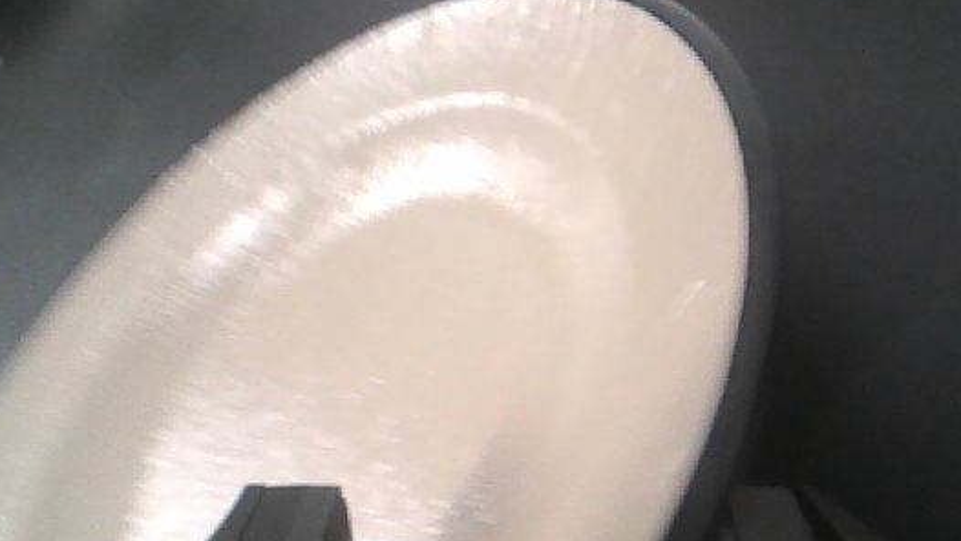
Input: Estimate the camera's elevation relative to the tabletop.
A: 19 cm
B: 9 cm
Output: A
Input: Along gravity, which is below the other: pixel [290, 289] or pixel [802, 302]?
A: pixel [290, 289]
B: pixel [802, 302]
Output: B
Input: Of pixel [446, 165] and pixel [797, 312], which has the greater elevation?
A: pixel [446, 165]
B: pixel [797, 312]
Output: A
